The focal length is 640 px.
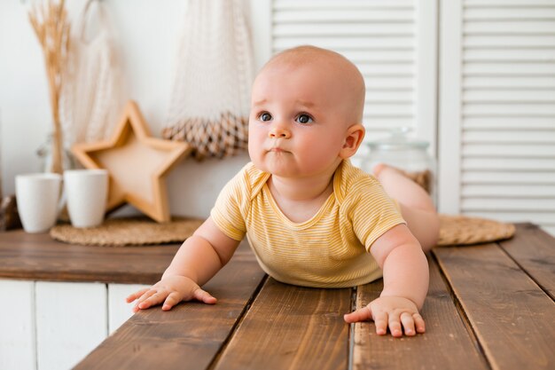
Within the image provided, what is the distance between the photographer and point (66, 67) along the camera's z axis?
184 cm

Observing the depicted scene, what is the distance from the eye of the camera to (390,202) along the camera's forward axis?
3.44 ft

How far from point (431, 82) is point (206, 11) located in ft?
2.16

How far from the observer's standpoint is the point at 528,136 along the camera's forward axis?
5.89 feet

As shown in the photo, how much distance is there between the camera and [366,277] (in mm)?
1126

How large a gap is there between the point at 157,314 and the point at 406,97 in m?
1.11

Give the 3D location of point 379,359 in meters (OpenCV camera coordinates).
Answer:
(0.12, 0.21, 0.76)

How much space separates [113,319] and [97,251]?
21cm

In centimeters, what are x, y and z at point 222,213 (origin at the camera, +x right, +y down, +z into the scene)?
(-10, 5, 111)

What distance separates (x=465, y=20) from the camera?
1770 millimetres

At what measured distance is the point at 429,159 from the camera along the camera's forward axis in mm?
1706

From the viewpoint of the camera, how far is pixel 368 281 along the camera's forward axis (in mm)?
1137

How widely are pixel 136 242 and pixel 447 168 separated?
0.89 m

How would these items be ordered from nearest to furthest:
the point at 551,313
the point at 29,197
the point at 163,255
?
the point at 551,313
the point at 163,255
the point at 29,197

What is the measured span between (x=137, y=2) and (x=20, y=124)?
515 mm

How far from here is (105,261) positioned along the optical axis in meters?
1.36

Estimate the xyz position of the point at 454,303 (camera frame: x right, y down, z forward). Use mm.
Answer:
(280, 188, 1017)

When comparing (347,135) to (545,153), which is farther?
(545,153)

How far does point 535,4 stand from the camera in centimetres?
175

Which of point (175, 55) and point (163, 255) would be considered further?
point (175, 55)

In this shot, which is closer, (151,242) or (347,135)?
(347,135)

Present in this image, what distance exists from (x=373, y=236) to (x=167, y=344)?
14.8 inches

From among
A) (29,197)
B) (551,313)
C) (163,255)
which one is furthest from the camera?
(29,197)
